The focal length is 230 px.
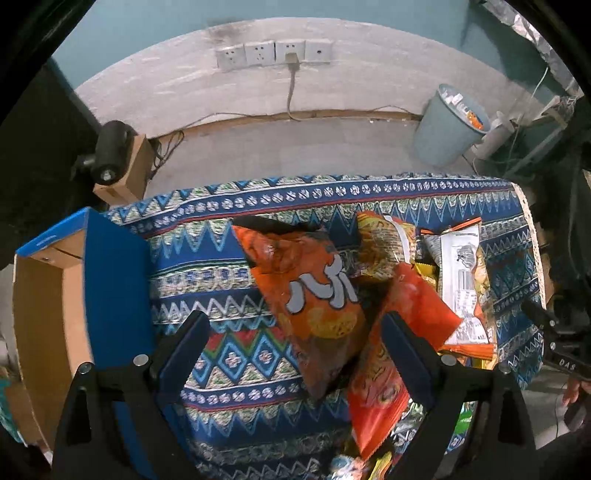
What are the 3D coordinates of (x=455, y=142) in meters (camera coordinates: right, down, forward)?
(0.552, -0.364, 0.567)

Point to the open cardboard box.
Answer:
[48, 303]

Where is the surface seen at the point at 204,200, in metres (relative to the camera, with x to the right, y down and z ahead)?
(-0.100, -0.055, 0.236)

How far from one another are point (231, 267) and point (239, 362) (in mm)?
99

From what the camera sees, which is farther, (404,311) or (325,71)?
(325,71)

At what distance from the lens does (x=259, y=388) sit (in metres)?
0.20

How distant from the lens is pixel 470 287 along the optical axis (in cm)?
16.7

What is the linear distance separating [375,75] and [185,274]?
80.6 cm

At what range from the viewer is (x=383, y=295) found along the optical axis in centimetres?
22.8

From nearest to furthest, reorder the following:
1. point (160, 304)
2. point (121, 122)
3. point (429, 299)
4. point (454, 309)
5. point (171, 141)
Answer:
point (429, 299)
point (454, 309)
point (160, 304)
point (121, 122)
point (171, 141)

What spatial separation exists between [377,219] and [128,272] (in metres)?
0.26

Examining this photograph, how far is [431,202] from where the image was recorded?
0.26 metres

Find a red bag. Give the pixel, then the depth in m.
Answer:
(390, 376), 0.135 m

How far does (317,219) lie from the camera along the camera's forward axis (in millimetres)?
247

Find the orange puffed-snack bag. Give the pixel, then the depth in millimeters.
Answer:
[306,295], 163 millimeters

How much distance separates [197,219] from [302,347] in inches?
6.72

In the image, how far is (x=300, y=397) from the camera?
204 mm

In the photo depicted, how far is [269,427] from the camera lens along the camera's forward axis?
18.6 cm

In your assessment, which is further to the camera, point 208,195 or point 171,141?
point 171,141

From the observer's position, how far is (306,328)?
15.9cm
